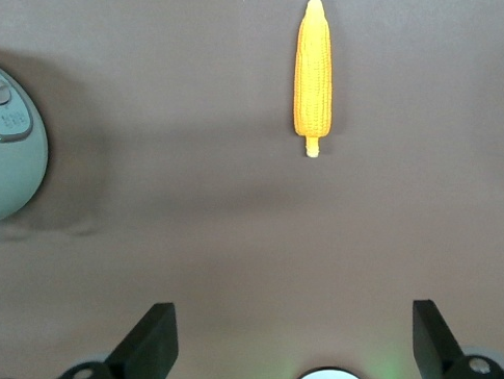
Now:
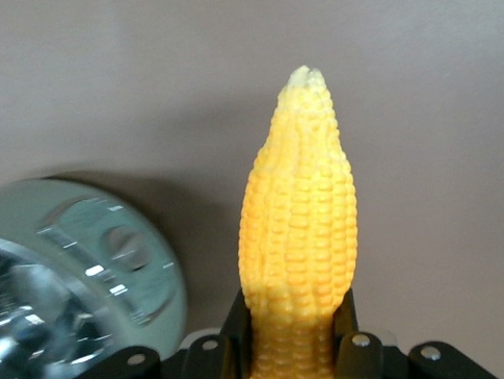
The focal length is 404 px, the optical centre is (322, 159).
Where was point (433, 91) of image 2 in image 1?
[231, 9]
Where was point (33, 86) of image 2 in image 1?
out of view
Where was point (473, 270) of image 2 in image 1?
[263, 150]
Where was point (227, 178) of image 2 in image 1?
[82, 60]
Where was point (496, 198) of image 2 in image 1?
[278, 95]
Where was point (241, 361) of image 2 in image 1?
on the gripper
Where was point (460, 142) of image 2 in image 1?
[251, 49]
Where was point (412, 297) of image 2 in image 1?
[218, 167]
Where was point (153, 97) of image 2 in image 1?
out of view
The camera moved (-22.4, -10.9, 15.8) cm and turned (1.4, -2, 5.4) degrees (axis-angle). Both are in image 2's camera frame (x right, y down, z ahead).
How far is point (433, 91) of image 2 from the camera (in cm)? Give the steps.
In image 1: (231, 9)
Lens distortion: small
With the camera's turn undone = (231, 9) rotated by (-1.4, 2, -5.4) degrees = (233, 30)
Shift in x = 233 − 433 = -200 px
Pixels from centre = 233 − 322 = -89 px
Depth = (focal length × move right − pixels from centre × move ahead) / shift = (404 × (-22.4) − (-89) × 15.8) / (-200) = (-9049.6 − (-1406.2)) / (-200) = -7643.4 / (-200) = 38.2 cm
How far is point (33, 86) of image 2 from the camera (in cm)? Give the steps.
In image 1: out of view, so can't triangulate
Depth by eye ≈ 38.0 cm
